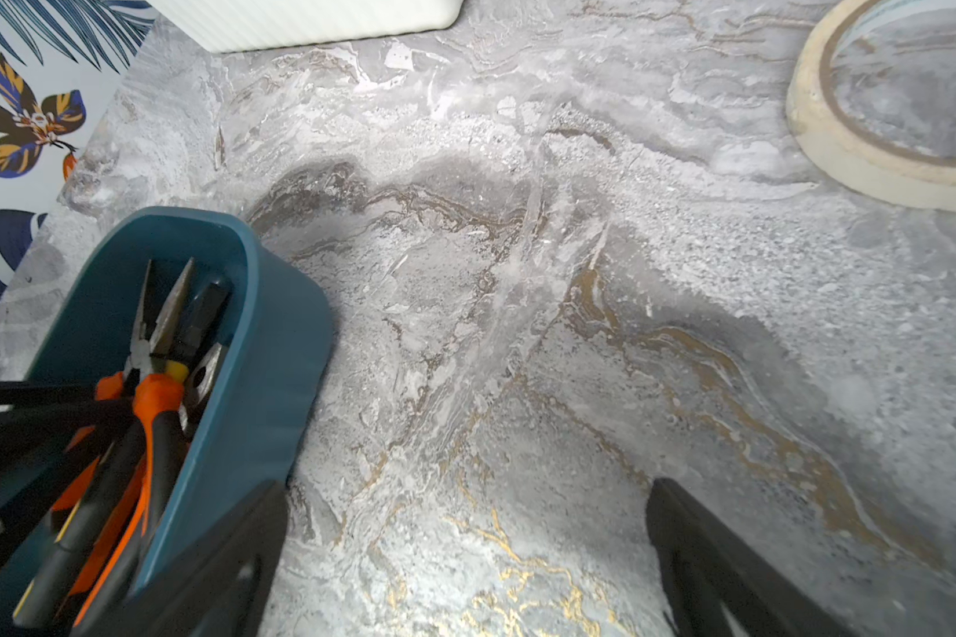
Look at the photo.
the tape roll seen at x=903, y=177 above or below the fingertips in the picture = above
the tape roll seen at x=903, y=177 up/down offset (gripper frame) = 5.8 centimeters up
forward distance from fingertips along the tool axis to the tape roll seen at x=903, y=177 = 7.3 centimeters
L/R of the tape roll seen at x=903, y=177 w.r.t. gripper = right
